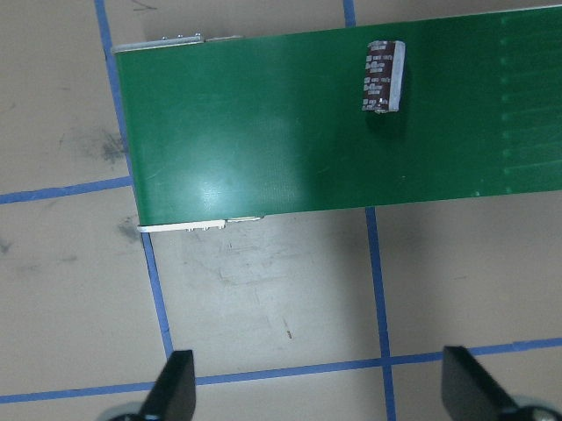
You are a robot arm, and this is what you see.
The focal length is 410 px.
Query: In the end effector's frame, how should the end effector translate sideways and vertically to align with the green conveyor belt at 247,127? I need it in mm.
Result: Shift 44 mm to the left and 110 mm up.
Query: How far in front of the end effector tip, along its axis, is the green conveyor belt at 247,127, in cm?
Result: Approximately 20 cm.
